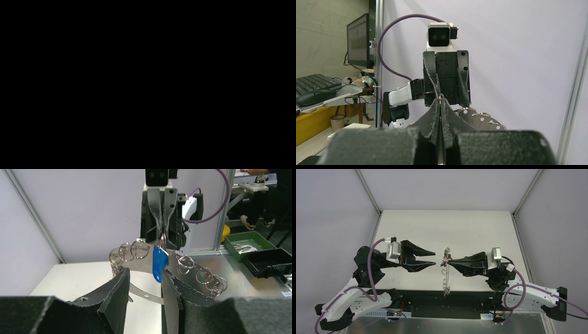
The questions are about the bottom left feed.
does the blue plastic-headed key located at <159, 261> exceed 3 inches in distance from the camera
Yes.
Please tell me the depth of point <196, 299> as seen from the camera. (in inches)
2.9 inches.
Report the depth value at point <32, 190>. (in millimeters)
728 millimeters.
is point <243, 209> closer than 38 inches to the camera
No.
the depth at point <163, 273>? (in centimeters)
13.6 centimeters.
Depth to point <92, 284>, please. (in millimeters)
780 millimeters.
